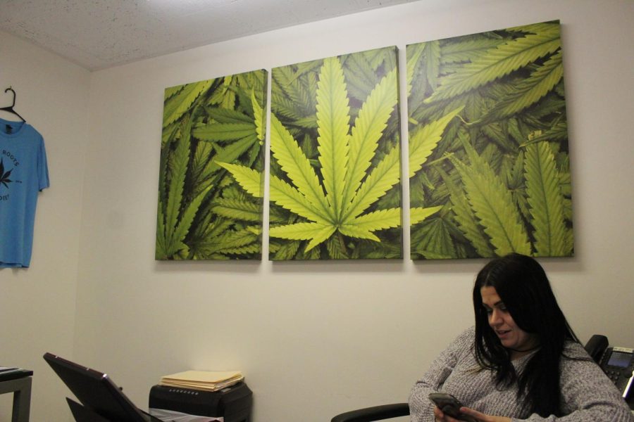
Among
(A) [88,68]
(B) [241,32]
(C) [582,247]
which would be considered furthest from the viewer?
(A) [88,68]

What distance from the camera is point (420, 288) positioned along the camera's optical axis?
2348 millimetres

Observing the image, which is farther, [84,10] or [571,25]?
[84,10]

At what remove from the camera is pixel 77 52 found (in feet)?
10.5

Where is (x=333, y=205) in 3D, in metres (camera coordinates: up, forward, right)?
(0.03, 2.53, 0.09)

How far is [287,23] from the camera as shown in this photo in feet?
9.24

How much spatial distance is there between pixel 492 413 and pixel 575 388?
27 centimetres

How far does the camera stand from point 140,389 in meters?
2.97

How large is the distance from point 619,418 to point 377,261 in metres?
1.30

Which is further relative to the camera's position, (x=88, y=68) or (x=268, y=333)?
(x=88, y=68)

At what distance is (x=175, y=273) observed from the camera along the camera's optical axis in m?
2.96

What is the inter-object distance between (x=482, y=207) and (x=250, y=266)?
1298 mm

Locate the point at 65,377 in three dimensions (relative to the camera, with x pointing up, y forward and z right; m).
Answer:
(-0.55, 1.60, -0.83)

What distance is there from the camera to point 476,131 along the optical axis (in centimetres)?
228

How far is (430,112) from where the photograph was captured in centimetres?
238

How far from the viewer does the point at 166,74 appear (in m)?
3.20

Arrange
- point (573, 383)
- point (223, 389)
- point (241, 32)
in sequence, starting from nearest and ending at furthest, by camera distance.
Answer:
point (573, 383) → point (223, 389) → point (241, 32)

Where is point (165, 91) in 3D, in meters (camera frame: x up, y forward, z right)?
(0.77, 3.13, -0.98)

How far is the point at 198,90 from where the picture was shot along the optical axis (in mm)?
3010

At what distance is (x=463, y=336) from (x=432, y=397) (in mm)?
451

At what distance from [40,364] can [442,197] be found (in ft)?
8.56

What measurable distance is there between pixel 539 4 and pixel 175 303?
2.53 metres

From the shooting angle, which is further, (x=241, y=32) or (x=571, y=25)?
(x=241, y=32)
